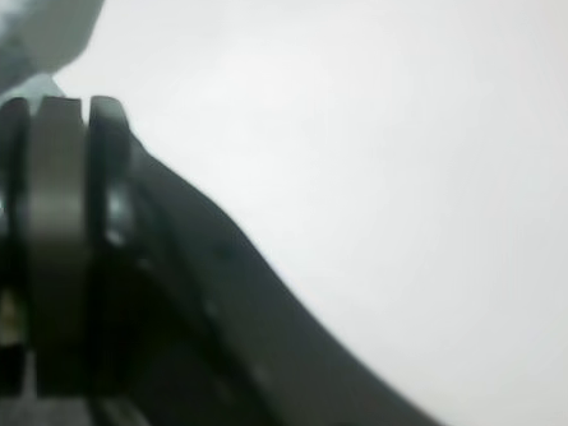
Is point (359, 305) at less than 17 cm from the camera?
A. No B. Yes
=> B.
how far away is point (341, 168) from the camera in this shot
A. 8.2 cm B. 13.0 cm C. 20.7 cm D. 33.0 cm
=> B.
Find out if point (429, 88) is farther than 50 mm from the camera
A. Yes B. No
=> A.
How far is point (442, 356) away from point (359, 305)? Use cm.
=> 1.6 cm.
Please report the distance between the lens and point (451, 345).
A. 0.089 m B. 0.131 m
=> B.
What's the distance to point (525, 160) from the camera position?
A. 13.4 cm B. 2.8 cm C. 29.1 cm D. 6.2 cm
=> A.
